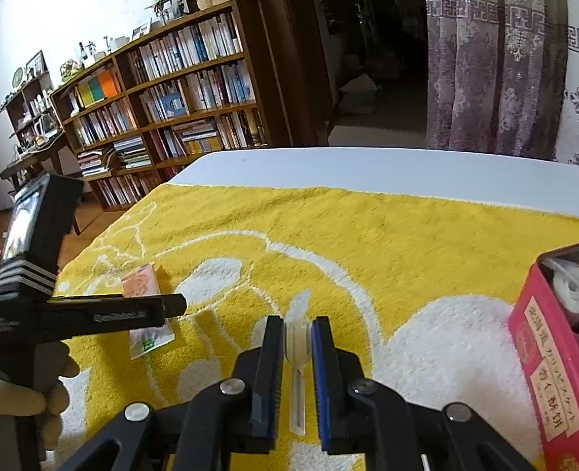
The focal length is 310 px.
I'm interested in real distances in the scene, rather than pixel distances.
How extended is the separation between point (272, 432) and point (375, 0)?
403.2cm

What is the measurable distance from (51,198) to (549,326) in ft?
0.98

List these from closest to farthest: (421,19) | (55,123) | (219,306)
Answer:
(219,306) → (55,123) → (421,19)

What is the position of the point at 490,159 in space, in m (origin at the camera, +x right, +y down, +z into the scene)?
(0.307, -0.120, 0.395)

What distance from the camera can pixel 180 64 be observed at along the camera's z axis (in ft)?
4.44

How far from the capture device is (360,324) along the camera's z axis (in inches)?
8.51

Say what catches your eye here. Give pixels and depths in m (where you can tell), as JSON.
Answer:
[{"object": "clear plastic spoon", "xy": [297, 347]}, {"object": "bookshelf", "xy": [170, 102], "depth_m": 1.509}, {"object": "red container", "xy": [550, 372]}]

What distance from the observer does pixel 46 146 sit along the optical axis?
1692 mm

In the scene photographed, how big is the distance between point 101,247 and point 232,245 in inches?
8.53

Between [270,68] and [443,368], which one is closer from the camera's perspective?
[443,368]

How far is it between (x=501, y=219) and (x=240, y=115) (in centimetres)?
141.4

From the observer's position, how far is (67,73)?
5.155 ft

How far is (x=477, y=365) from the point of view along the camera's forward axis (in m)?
0.16

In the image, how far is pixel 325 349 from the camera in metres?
0.10

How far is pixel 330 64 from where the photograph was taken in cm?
268.1

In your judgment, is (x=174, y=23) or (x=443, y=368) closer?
(x=443, y=368)

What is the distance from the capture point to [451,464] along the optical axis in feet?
0.16

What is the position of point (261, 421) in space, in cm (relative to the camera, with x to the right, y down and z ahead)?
(-0.7, 4.7, 6.8)
